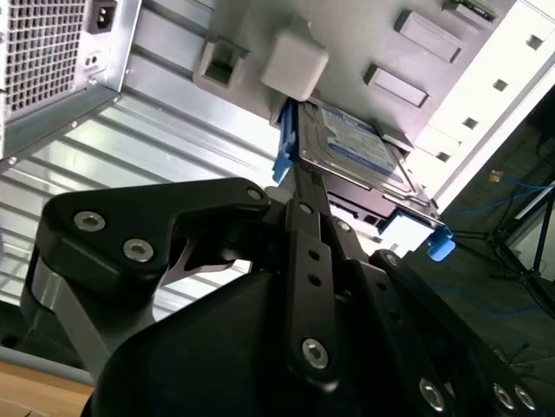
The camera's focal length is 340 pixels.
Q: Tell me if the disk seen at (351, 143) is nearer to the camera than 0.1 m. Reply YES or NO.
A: NO
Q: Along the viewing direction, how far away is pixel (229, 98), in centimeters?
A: 32.4 cm
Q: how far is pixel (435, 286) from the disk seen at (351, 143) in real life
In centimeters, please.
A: 149.1 cm
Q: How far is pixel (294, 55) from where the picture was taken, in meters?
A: 0.171 m
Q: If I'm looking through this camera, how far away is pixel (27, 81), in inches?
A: 8.0 in
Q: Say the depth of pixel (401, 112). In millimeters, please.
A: 319 mm
